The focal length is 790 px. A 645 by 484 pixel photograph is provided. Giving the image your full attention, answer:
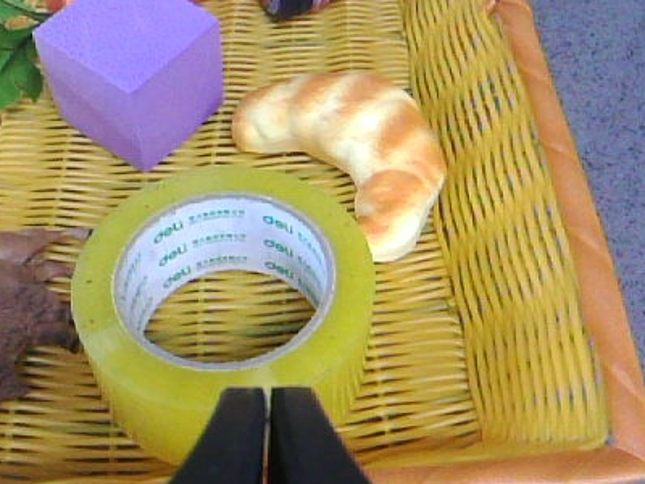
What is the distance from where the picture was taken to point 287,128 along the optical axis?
1.211 ft

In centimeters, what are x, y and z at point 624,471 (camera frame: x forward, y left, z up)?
(23.4, -8.6, -6.5)

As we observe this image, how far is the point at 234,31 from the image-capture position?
441 mm

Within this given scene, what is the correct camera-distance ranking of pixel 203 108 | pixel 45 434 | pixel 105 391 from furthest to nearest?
pixel 203 108 > pixel 45 434 > pixel 105 391

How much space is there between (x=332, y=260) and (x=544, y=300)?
7.8 cm

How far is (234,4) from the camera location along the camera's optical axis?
45.4 cm

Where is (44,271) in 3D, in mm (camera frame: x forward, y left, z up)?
(315, 113, -12)

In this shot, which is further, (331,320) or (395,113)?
(395,113)

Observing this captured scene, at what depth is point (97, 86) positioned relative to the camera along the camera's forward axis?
342 millimetres

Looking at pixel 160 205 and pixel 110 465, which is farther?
pixel 160 205

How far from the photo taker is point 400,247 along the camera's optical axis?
1.118 feet

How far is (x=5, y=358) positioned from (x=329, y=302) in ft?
0.397

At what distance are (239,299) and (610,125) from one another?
219 millimetres

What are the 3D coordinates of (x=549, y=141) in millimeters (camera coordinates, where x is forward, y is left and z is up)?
(318, -88, 39)

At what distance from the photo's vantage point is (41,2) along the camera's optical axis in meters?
0.440

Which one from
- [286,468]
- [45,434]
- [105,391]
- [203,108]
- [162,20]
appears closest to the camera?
[286,468]

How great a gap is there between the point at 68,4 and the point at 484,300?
24.9 centimetres

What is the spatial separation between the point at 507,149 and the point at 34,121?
0.229 meters

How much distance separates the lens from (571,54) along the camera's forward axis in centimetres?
45.4

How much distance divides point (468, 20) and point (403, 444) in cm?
21.1

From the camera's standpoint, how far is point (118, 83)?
33.4 cm

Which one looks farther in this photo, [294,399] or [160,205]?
[160,205]

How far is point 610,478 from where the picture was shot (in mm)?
232
